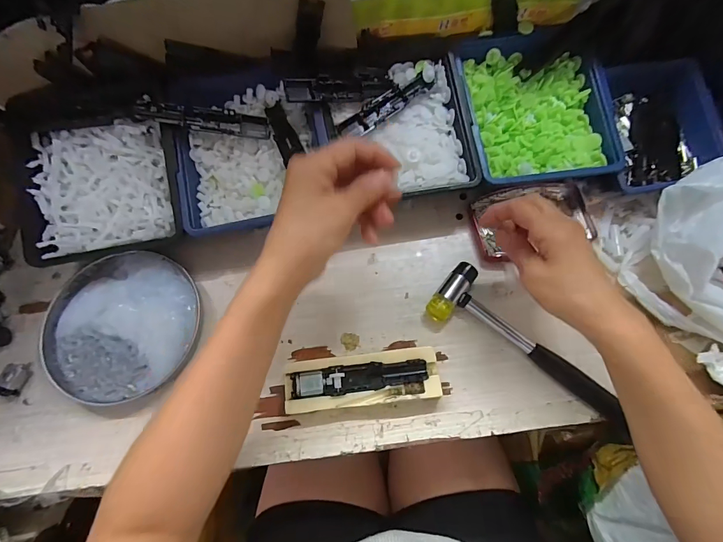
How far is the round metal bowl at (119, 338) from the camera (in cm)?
36.3
